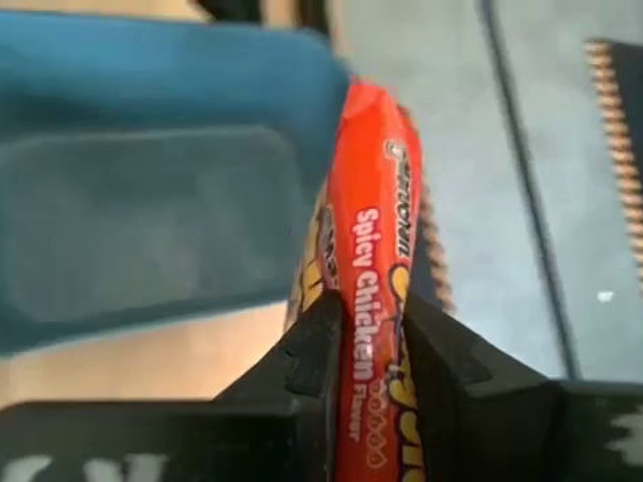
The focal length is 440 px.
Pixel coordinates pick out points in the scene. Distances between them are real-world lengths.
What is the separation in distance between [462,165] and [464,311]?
0.476 metres

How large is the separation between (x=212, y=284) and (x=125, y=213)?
65 millimetres

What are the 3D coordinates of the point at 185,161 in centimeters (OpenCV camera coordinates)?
(-8.5, -5.0, 27.2)

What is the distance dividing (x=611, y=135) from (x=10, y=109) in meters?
2.132

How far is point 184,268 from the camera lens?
0.261 metres

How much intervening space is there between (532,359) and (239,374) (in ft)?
4.567

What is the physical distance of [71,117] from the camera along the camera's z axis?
23.9cm

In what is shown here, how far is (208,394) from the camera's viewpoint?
25.7cm

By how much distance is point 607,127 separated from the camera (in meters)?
1.818

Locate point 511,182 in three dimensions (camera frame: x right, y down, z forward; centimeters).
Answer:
(65.5, -20.2, 152.7)

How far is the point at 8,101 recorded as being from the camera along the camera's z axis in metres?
0.217

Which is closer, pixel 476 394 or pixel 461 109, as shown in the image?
pixel 476 394

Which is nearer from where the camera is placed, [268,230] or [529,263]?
[268,230]

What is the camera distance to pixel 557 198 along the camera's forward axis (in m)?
1.615

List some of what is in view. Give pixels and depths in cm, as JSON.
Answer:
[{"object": "red crinkly noodle packet", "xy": [363, 255], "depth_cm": 9.1}]

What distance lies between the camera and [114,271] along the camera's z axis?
0.804 feet

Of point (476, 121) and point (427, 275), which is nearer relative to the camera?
point (427, 275)

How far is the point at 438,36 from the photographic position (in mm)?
1521
